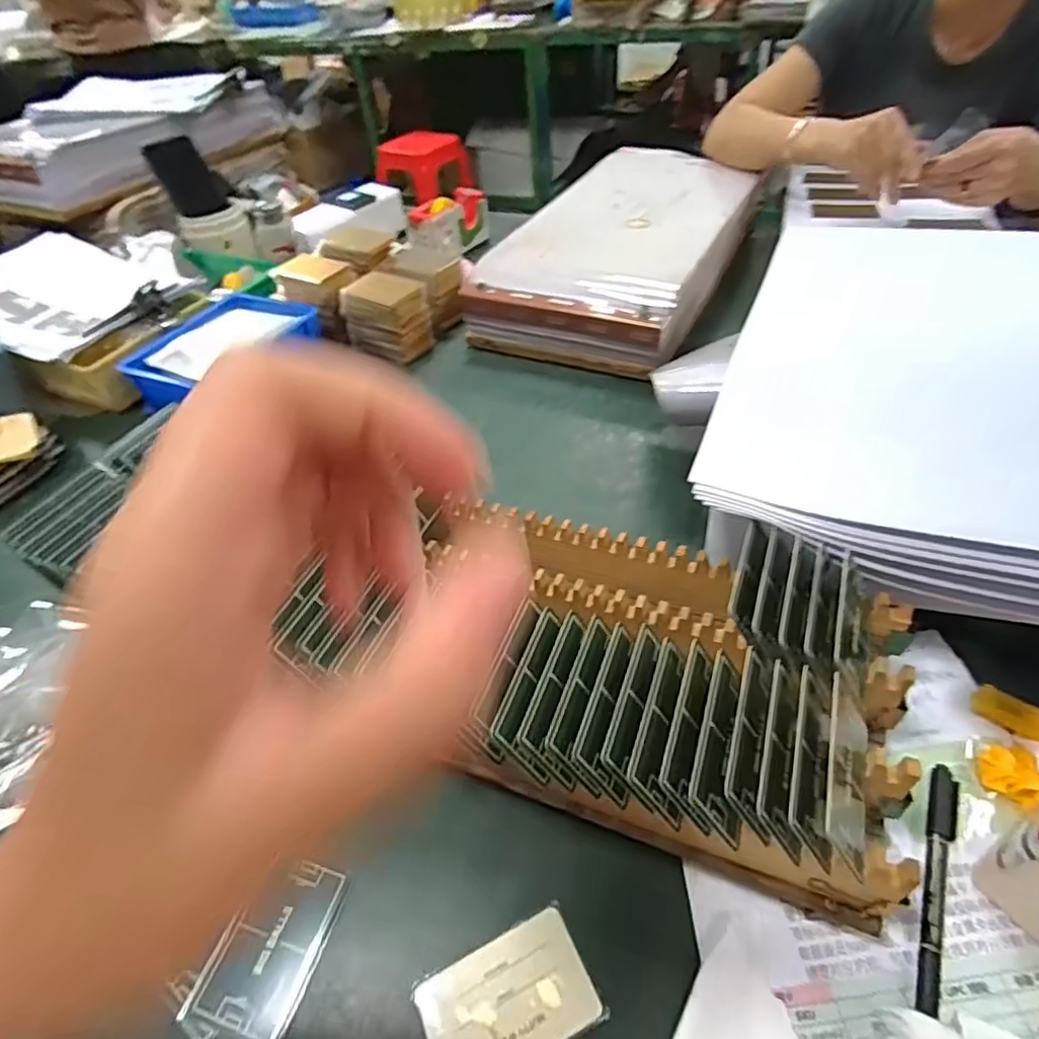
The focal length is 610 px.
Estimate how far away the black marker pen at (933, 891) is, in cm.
33.7
